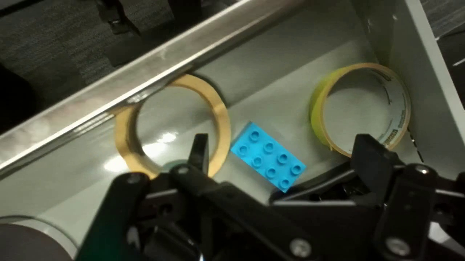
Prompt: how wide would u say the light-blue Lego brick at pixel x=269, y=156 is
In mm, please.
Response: Approximately 31 millimeters.

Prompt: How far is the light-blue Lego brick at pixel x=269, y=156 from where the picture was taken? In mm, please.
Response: Approximately 234 millimeters.

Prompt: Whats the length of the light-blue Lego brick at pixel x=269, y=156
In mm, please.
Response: Approximately 65 millimeters.

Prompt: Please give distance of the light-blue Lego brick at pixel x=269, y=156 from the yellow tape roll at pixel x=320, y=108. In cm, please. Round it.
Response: Approximately 6 centimeters.

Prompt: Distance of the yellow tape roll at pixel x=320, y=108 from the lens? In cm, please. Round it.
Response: Approximately 22 centimeters.

